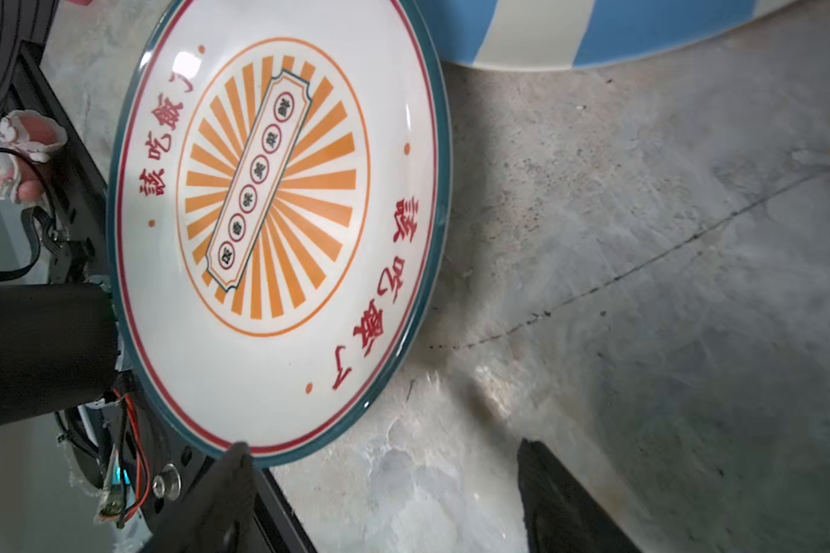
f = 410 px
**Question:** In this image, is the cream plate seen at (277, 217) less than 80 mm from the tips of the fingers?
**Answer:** Nope

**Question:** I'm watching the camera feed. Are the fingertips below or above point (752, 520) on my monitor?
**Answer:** Above

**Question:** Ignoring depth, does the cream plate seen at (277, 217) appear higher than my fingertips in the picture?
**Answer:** Yep

